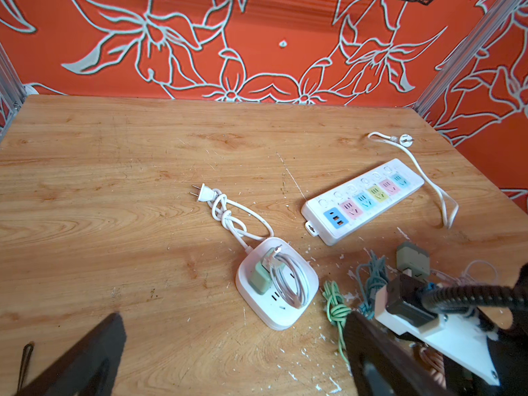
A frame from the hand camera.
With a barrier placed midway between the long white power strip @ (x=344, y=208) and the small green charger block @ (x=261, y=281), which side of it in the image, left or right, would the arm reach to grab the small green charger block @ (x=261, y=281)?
left
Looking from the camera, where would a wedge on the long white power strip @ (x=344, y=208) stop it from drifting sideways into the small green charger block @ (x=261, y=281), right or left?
left
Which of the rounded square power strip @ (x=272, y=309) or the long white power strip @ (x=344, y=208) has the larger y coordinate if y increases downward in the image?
the rounded square power strip
